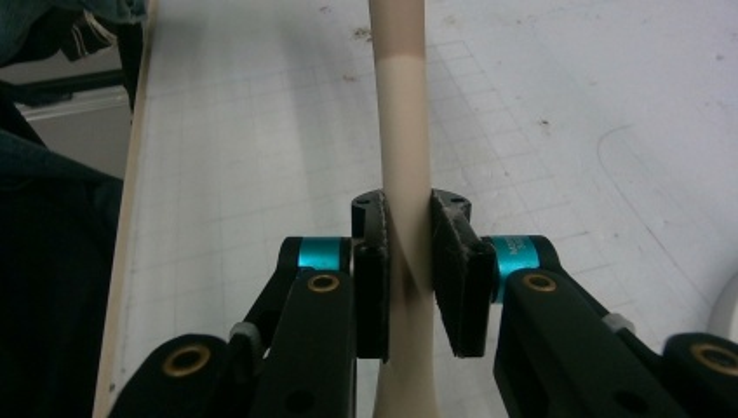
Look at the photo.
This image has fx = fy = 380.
> Please compare pixel [298, 286] and the beige shaft at [406, 175] and say which is nearer to the camera.
Pixel [298, 286]
> Please compare pixel [483, 176] and pixel [61, 82] and say which is nearer to the camera.
Pixel [483, 176]
> Please compare pixel [72, 361] and pixel [23, 84] and say which is nearer to the camera.
Pixel [72, 361]
> Please compare pixel [547, 269] and pixel [261, 20] and say which is nearer to the camera.
Pixel [547, 269]
